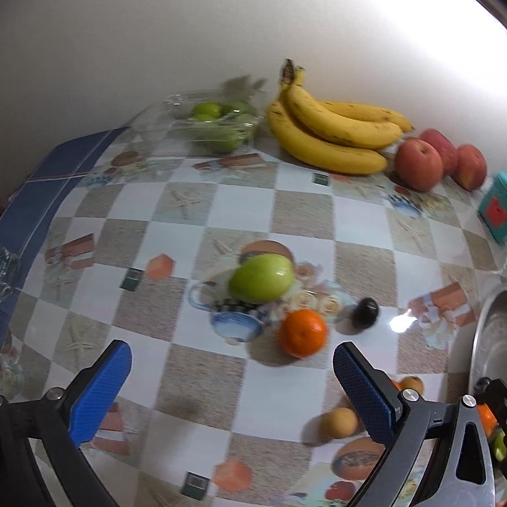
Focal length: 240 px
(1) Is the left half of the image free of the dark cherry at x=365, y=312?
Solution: yes
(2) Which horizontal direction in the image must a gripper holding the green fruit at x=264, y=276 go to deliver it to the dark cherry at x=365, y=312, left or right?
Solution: right
